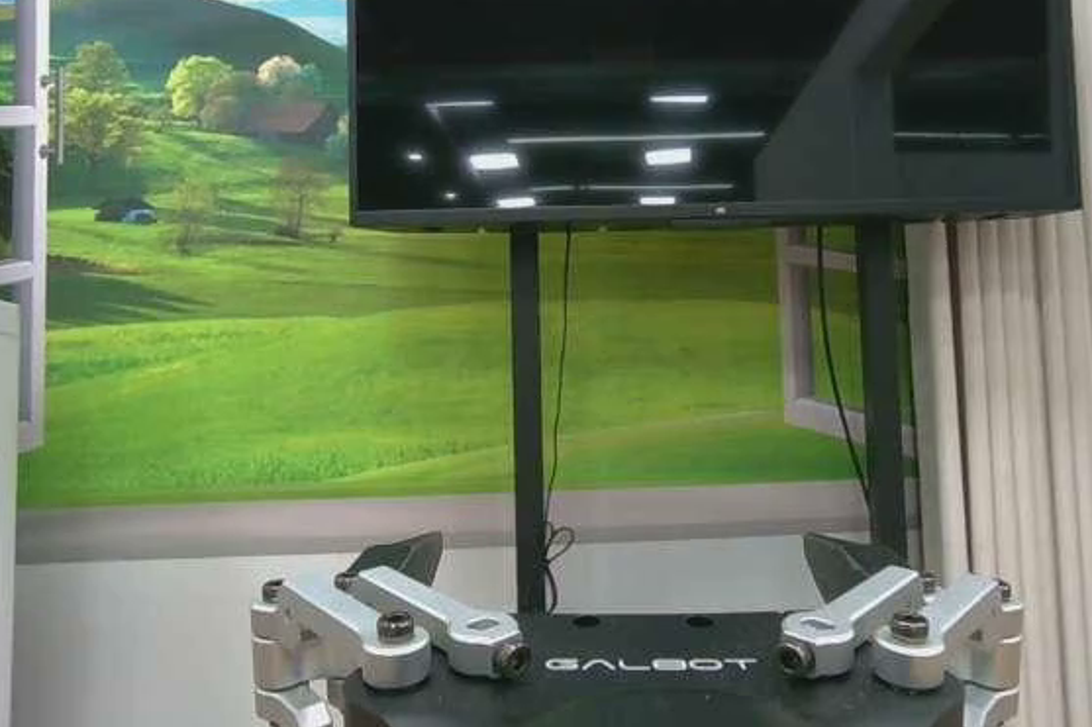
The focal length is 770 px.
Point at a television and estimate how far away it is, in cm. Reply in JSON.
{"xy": [704, 51], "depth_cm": 101.3}
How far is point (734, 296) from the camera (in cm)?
125.0
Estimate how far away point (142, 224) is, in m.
1.207
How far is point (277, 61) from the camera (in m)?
1.234
